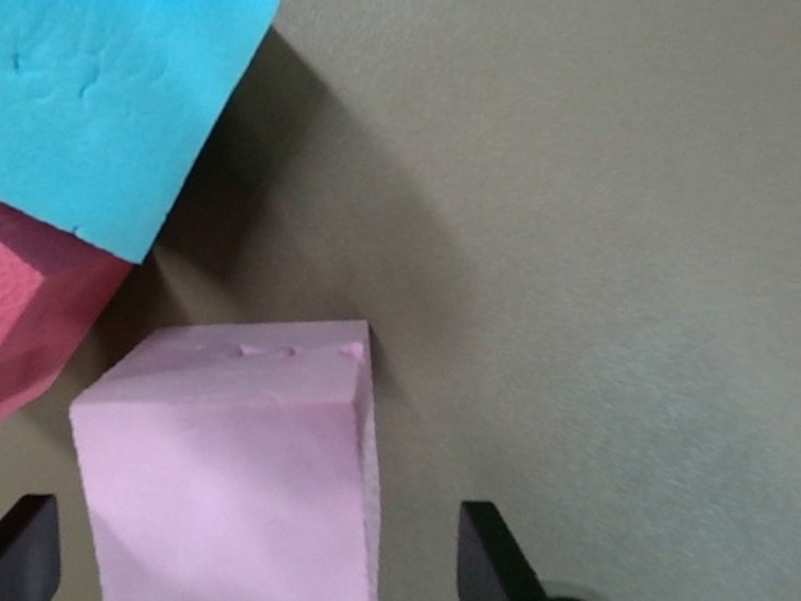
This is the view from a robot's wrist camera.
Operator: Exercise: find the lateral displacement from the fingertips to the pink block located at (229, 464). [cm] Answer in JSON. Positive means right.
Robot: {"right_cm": -0.5}
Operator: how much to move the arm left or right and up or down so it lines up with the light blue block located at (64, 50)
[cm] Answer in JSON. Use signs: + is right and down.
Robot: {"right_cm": -3.3, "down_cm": -10.7}
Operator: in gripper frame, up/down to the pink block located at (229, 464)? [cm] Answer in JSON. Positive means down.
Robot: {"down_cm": -2.5}
